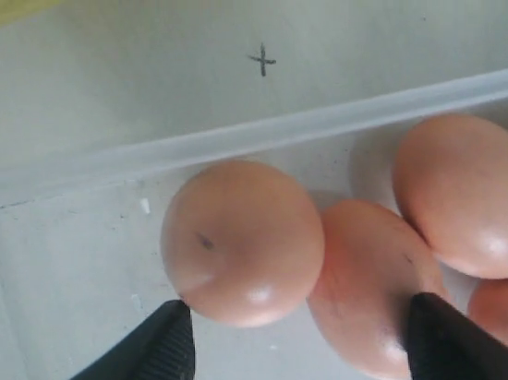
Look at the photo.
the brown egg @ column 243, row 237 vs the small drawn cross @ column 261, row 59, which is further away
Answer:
small drawn cross
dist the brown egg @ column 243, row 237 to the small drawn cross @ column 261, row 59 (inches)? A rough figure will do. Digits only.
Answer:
3
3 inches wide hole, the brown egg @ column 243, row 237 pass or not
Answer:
yes
